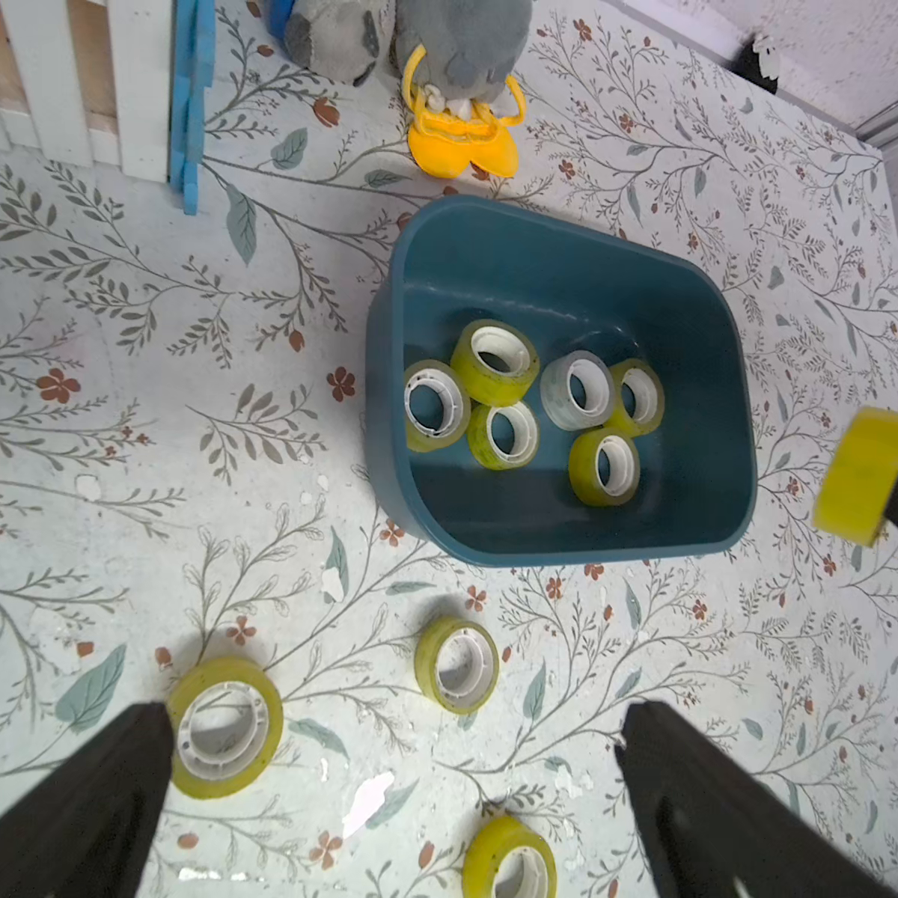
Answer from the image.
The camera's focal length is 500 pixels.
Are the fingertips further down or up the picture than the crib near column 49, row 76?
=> down
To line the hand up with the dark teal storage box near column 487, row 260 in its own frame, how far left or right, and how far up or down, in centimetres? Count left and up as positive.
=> [-4.5, 4.6]
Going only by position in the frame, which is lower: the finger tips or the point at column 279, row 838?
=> the point at column 279, row 838
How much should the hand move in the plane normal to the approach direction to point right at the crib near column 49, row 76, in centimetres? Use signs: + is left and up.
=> [13.7, 11.9]
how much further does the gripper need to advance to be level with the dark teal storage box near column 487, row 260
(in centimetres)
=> 24.6
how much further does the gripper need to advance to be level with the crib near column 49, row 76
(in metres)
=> 0.167
